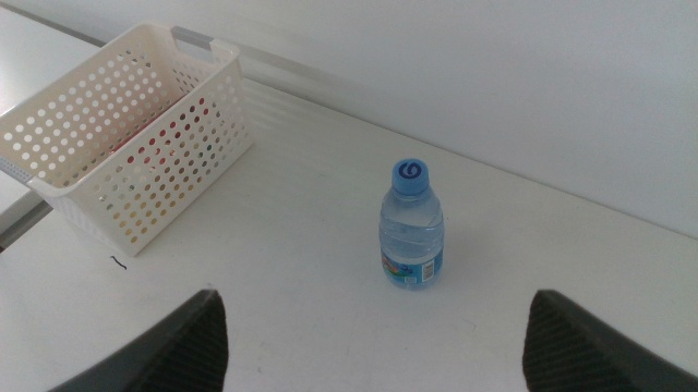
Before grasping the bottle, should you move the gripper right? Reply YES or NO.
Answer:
YES
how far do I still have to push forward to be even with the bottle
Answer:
11.9 inches
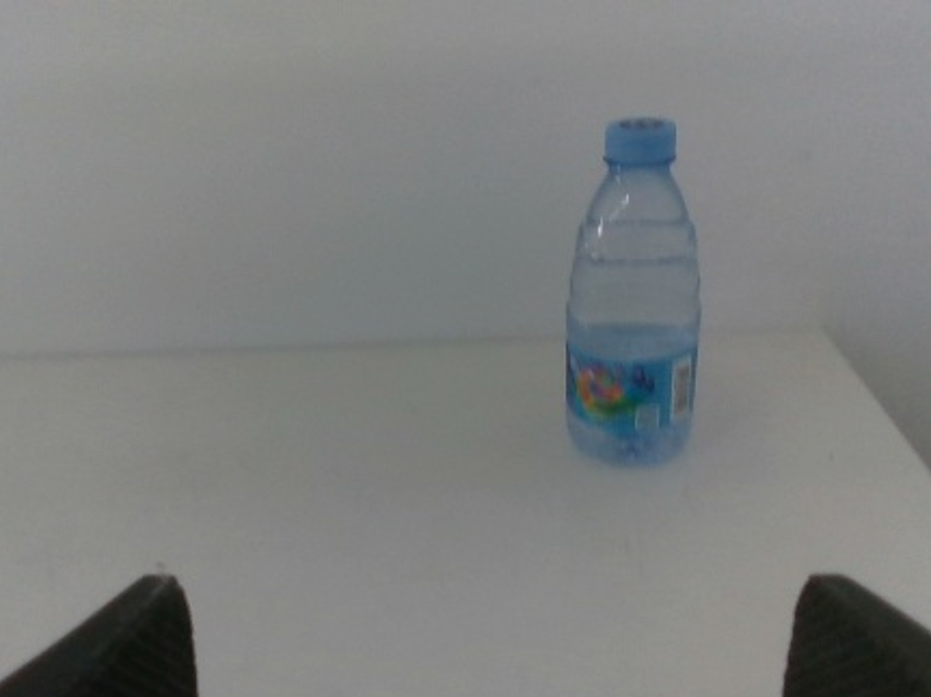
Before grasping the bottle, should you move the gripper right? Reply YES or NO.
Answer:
YES
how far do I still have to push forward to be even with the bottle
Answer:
13.9 inches
